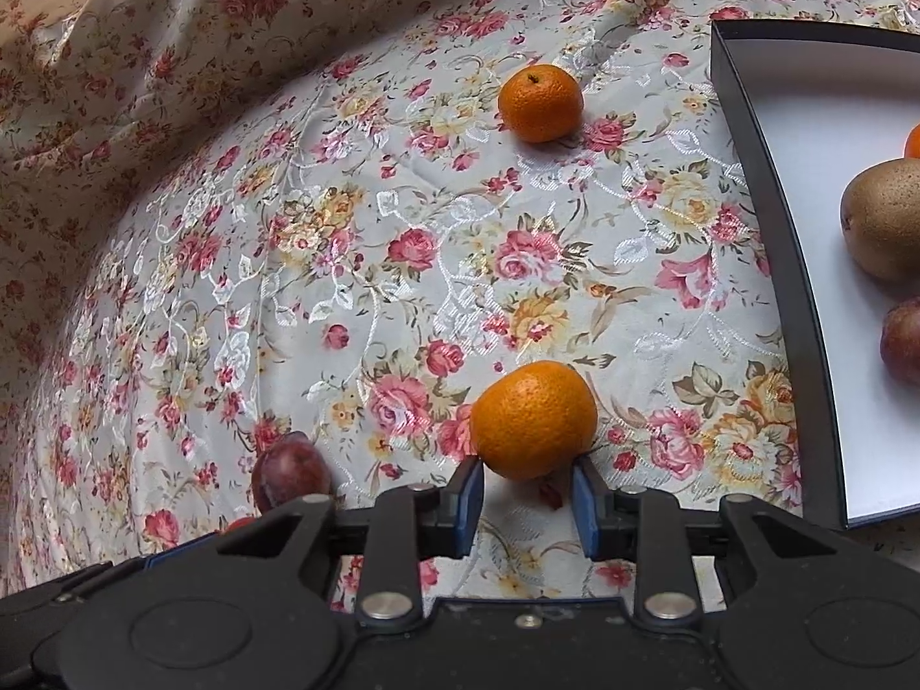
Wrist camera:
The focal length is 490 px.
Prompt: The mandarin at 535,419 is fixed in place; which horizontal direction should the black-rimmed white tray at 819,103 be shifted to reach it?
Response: left

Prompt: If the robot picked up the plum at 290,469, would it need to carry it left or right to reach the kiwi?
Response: right

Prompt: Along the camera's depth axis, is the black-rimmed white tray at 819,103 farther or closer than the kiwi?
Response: farther

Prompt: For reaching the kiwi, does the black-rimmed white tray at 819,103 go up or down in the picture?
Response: down

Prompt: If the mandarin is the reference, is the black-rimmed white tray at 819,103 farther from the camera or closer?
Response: farther

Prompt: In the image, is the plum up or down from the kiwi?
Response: down

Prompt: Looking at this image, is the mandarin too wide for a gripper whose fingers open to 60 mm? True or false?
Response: false

